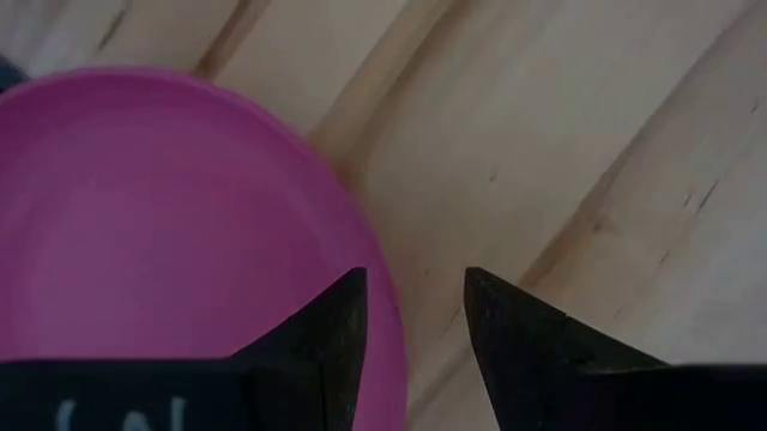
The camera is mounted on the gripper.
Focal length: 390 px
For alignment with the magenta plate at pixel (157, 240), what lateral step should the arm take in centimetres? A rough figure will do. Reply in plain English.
Laterally, the magenta plate at pixel (157, 240) lies away from the gripper tips by 10 cm left.

